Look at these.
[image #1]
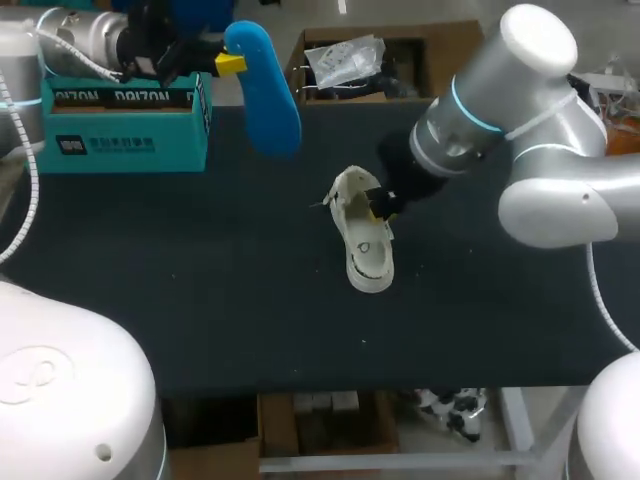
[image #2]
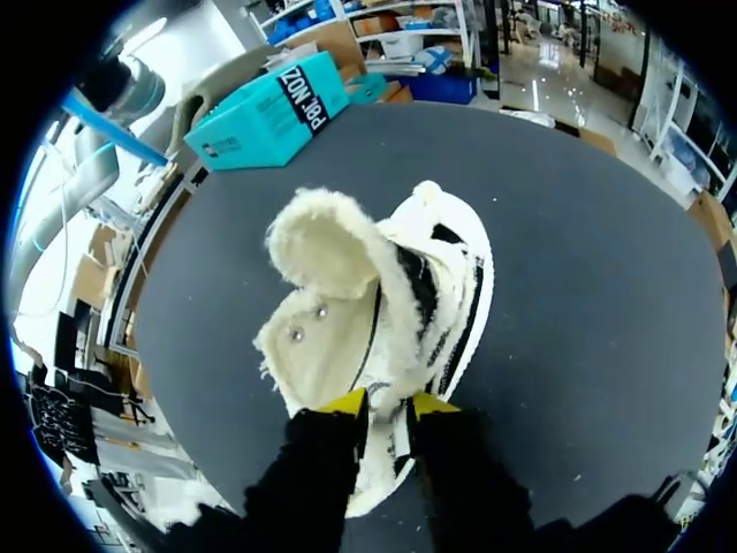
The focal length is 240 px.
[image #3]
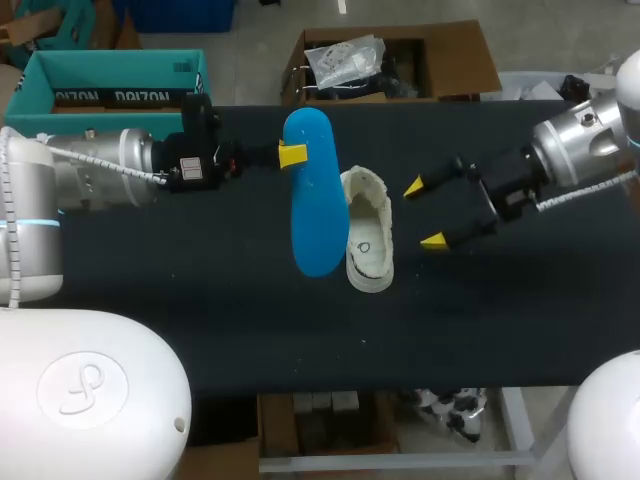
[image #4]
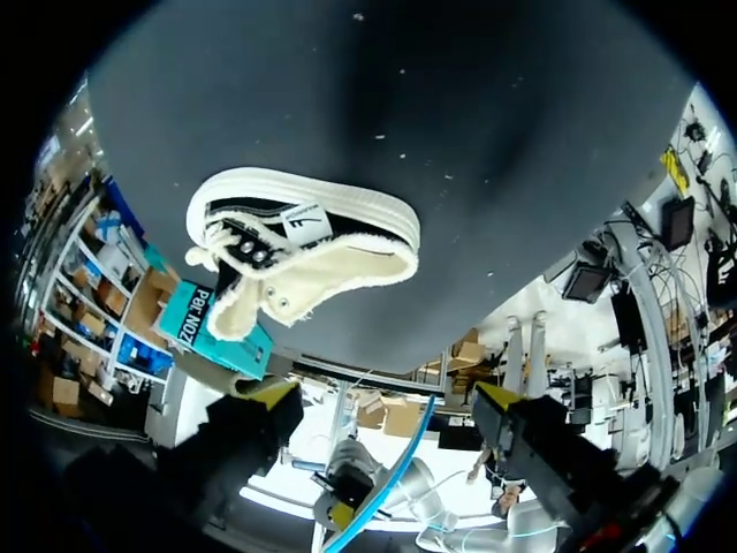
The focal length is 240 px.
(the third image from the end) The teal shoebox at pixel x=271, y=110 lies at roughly 262 mm from the camera.
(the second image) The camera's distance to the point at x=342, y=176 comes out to 292 mm.
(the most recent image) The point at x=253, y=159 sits 176 mm from the camera.
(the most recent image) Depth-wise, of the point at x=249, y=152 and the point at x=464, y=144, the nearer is the point at x=464, y=144.
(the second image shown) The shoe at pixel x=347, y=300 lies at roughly 133 mm from the camera.
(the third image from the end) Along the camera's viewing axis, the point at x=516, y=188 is 222 mm out.
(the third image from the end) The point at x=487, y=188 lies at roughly 231 mm from the camera.
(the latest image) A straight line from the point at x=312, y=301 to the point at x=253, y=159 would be 152 mm long.
